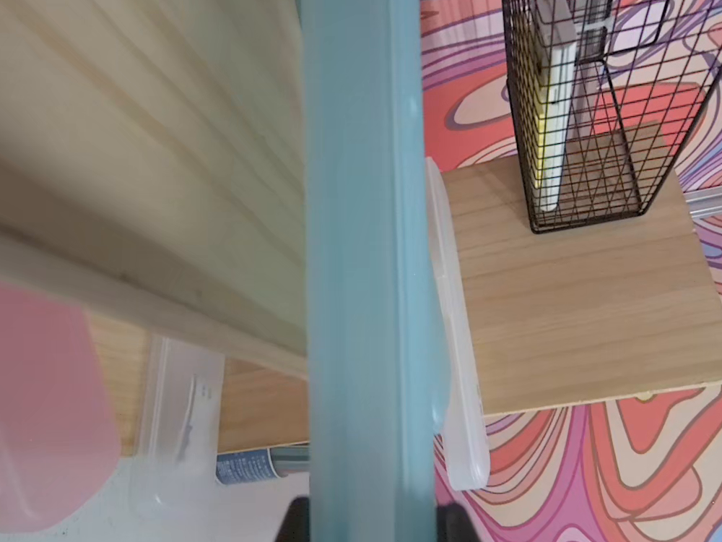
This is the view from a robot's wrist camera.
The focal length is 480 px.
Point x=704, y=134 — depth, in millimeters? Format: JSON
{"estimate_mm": 607}
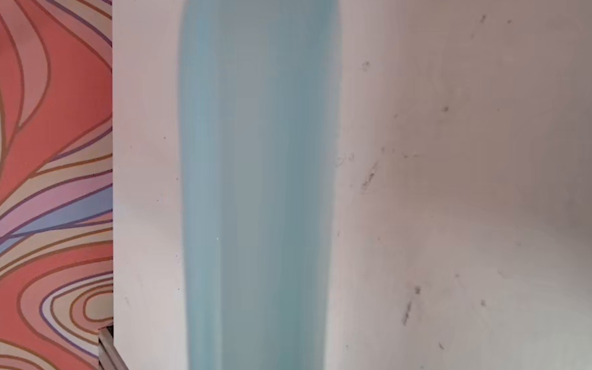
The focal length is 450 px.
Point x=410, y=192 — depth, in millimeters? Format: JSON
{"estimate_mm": 180}
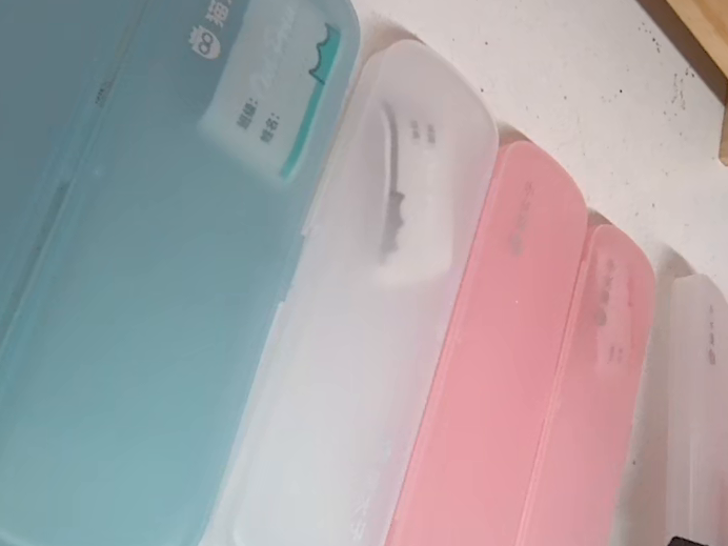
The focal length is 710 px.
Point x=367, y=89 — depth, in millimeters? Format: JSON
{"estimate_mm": 299}
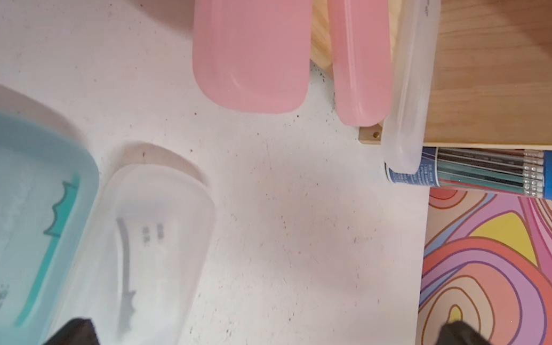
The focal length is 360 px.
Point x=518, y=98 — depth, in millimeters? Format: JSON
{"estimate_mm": 354}
